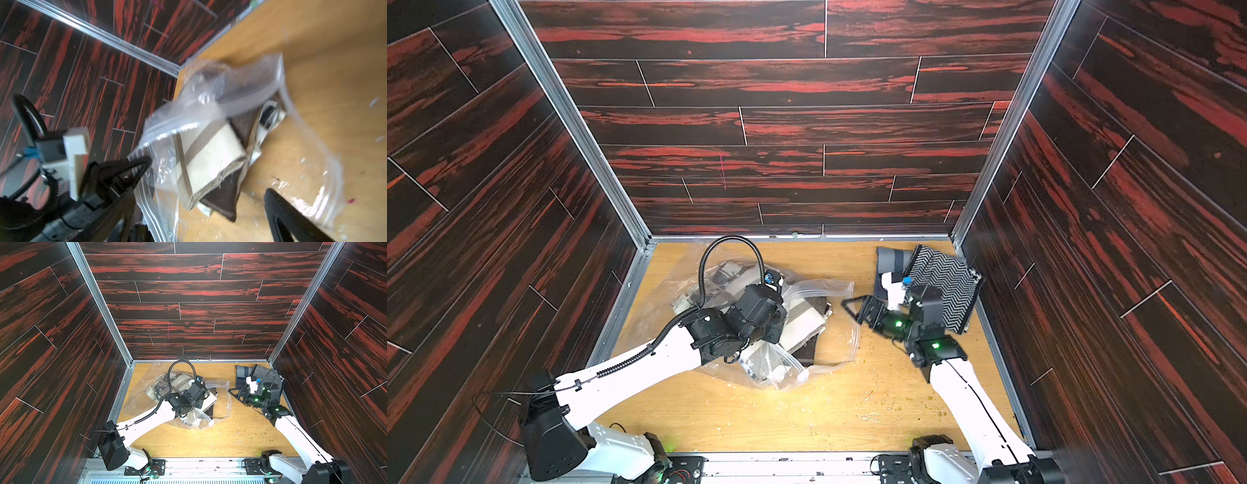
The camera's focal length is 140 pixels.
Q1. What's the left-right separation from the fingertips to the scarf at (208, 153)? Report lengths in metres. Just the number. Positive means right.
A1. 0.027

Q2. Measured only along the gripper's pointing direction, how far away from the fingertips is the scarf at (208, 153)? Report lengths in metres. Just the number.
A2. 0.150

